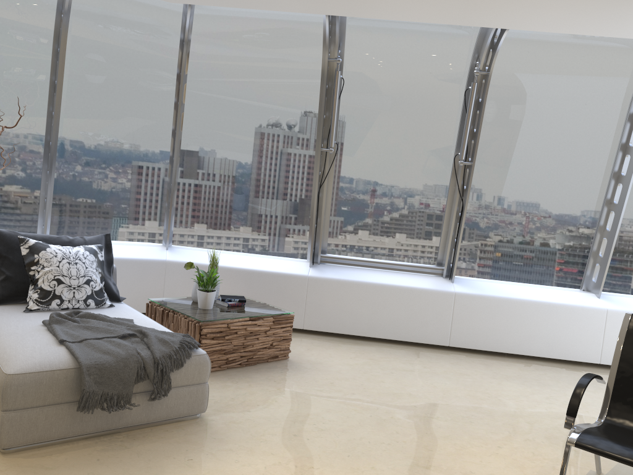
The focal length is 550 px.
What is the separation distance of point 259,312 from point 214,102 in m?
2.42

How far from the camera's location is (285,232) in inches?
245

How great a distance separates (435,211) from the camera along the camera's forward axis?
5.97m

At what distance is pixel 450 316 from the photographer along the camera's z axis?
18.7 ft

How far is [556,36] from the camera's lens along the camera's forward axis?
5.04 metres

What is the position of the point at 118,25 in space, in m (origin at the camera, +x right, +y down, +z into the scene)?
(-1.90, -2.03, 5.27)

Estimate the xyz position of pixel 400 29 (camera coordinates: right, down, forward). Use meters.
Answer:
(0.80, -1.97, 5.19)

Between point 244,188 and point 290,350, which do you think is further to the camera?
point 244,188

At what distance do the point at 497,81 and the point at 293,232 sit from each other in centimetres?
267

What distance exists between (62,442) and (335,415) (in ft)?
5.47

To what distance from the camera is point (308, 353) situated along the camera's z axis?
5128 mm

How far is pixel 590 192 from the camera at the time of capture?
5.74 meters

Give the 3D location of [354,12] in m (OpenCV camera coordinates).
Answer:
(0.29, -1.74, 4.25)

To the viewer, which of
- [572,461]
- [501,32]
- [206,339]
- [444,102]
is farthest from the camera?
[444,102]

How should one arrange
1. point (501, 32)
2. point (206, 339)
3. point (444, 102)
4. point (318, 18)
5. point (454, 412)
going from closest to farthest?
point (454, 412)
point (206, 339)
point (501, 32)
point (318, 18)
point (444, 102)

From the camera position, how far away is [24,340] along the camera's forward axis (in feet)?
10.4

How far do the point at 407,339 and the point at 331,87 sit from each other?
273 cm

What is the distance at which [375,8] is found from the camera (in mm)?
4126

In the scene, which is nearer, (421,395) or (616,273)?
(421,395)

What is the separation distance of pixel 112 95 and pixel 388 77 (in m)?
2.79

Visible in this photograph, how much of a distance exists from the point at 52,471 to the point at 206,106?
160 inches

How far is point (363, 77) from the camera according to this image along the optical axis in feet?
18.3

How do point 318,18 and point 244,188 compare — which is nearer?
point 318,18
